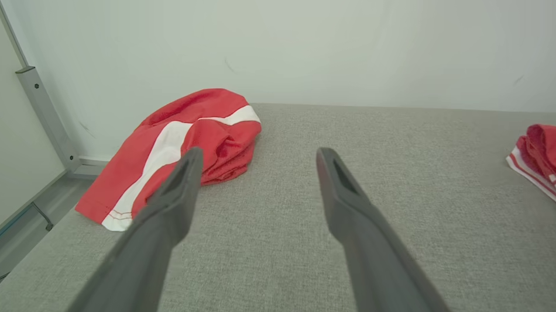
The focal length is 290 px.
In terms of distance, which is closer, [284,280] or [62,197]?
[284,280]

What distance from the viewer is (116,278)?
0.058m

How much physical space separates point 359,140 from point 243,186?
0.146m

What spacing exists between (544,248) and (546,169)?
74mm

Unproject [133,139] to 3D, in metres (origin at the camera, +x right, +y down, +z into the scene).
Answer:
(-0.159, -0.018, 0.302)

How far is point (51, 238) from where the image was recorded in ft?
0.843

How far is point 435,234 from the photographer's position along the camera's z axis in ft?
0.730

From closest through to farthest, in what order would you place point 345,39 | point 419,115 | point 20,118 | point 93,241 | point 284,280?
point 284,280
point 93,241
point 419,115
point 345,39
point 20,118

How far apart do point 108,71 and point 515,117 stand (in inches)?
29.80

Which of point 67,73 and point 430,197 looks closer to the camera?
point 430,197

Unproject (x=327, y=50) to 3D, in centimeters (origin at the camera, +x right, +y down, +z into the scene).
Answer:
(9.5, -20.1, 53.1)

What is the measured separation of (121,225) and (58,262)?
0.057m

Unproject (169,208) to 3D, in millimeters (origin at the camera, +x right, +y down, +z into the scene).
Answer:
(-29, 14, 75)

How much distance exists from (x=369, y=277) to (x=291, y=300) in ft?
0.463

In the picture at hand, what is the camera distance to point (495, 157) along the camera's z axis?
0.964ft

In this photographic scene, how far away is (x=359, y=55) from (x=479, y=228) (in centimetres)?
39.0

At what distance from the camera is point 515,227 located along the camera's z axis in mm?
224

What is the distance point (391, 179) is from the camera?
0.888 feet

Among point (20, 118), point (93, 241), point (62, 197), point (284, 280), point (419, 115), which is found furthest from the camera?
point (62, 197)

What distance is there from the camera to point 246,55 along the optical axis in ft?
1.820

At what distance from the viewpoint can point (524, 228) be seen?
0.223 m

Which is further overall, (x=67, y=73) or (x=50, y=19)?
(x=67, y=73)

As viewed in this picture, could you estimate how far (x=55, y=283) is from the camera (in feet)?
0.698
